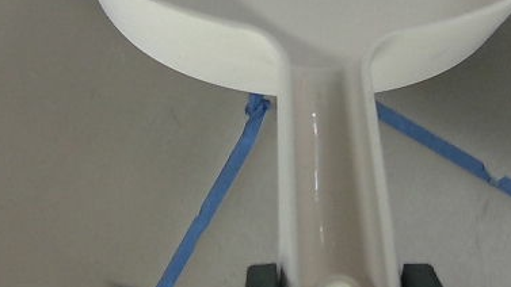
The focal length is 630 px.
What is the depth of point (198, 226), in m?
0.422
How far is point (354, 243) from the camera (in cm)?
15.4
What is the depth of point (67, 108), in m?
0.419
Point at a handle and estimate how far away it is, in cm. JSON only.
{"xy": [336, 225], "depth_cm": 15.8}
